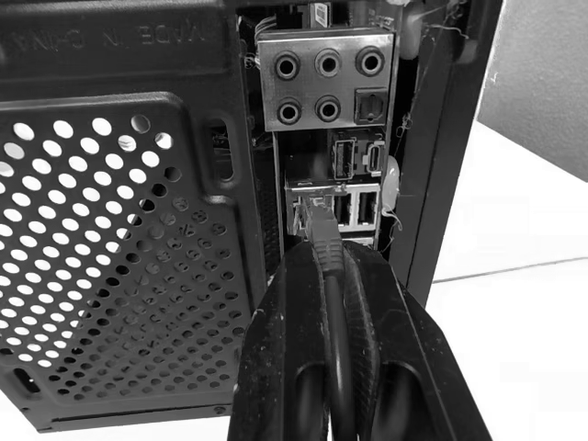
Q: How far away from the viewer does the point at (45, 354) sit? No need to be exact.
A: 0.15 metres
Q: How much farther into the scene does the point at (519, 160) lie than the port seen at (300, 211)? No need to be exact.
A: 0.31 metres
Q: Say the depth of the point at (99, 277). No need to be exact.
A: 0.13 metres
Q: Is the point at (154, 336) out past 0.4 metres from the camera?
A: No
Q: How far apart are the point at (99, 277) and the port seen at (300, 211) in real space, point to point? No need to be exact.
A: 0.08 metres
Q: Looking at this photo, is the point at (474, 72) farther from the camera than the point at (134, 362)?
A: No
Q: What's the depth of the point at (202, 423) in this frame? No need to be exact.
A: 0.19 metres
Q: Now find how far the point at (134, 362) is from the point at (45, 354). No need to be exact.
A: 0.04 metres
